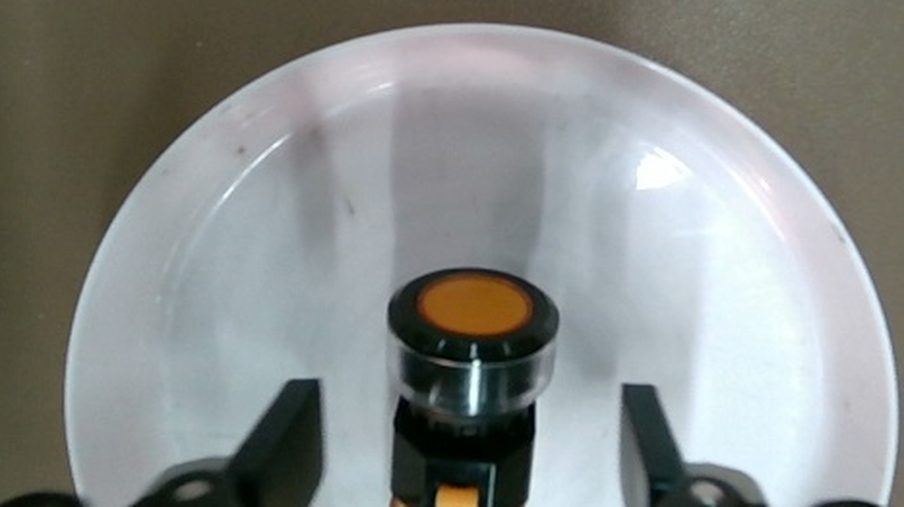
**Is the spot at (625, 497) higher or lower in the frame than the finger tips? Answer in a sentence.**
In the frame, the spot at (625, 497) appears lower than the finger tips.

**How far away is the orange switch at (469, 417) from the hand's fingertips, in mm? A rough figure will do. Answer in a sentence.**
I'd put it at 25 millimetres.

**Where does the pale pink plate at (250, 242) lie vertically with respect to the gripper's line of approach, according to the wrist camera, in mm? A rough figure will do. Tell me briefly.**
36 millimetres up in the tool frame.

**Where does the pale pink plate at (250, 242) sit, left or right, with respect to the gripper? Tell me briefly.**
Should be left.

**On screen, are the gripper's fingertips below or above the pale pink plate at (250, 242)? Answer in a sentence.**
In the 2D image, the gripper's fingertips are below the pale pink plate at (250, 242).

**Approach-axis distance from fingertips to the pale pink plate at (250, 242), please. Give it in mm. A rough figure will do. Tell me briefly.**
About 14 millimetres, forward only.

